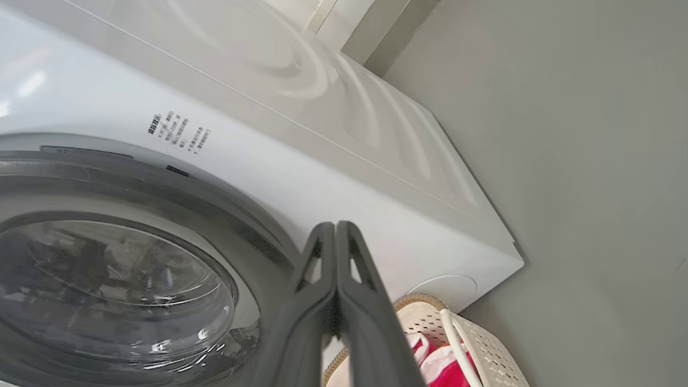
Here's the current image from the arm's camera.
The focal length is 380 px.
How far away does pixel (686, 366) sit from the point where this was shot? In cm, please. Round it. -> The camera is 37cm from pixel (686, 366).
Would you say pixel (400, 41) lies more than 50cm from where the camera is? -> Yep
Seen from the camera, which is farther off, pixel (128, 355) or pixel (145, 25)? -> Pixel (128, 355) is the more distant one.
